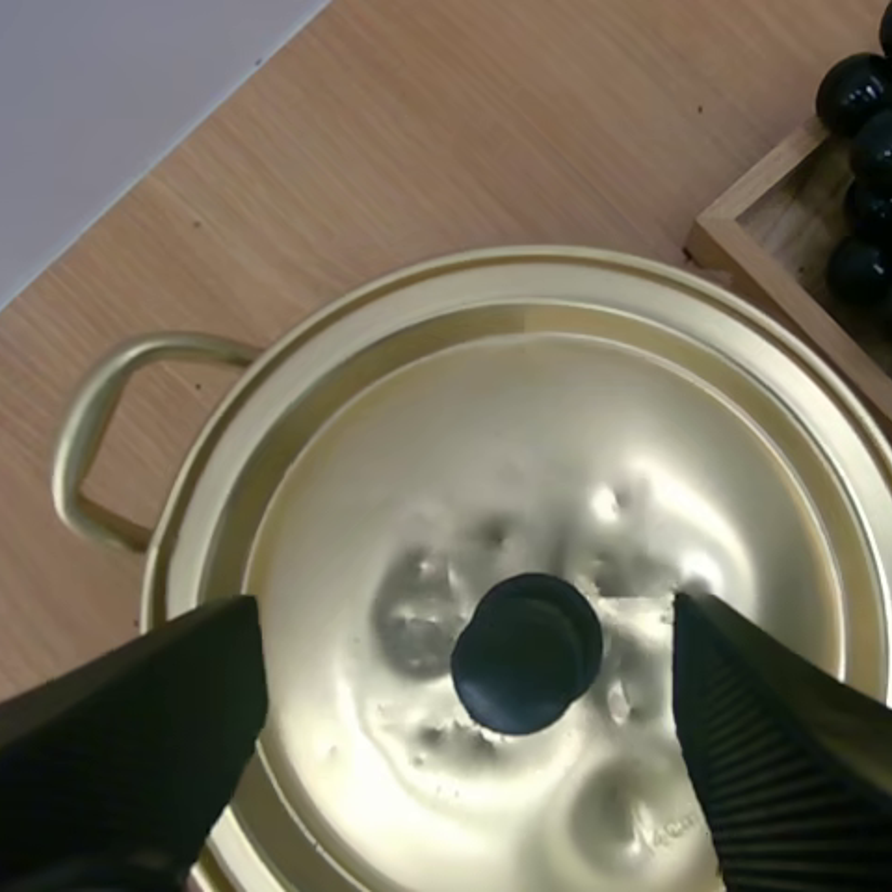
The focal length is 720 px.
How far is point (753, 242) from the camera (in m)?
0.204
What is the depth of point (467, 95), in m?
0.240
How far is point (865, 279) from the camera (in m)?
0.191
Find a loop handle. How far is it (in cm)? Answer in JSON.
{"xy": [93, 437], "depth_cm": 14.9}
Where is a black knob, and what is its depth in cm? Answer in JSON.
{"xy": [526, 651], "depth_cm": 12.5}
